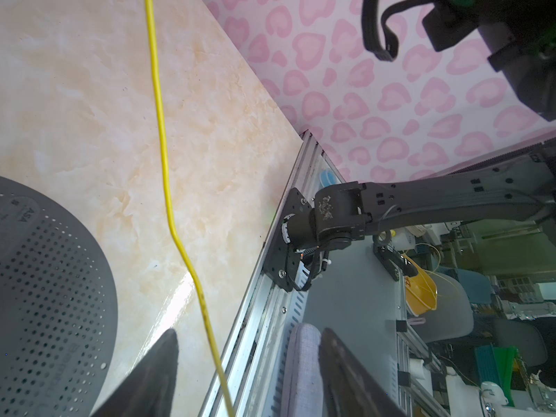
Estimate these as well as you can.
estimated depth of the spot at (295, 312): 41.5 centimeters
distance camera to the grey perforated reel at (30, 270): 13.5 centimeters
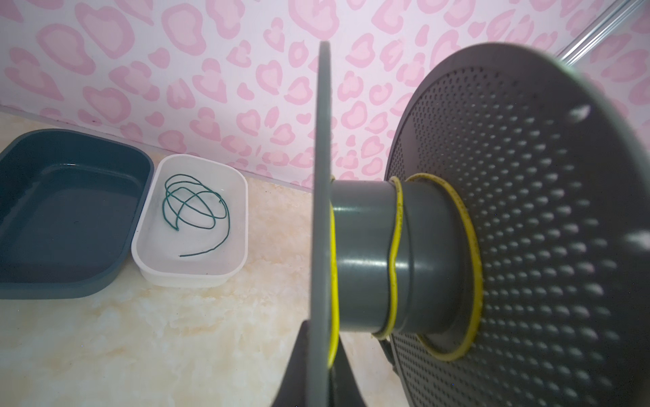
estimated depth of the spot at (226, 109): 51.2 centimeters
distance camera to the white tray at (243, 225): 44.2 centimeters
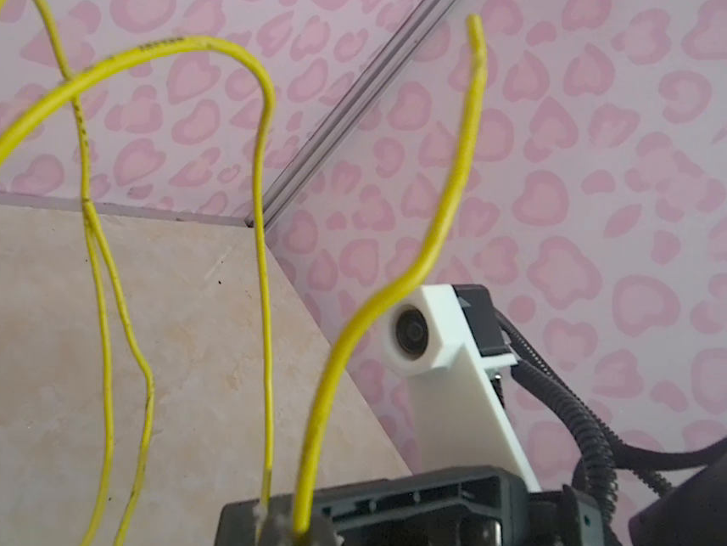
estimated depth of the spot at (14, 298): 50.1 centimeters
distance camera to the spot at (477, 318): 24.7 centimeters
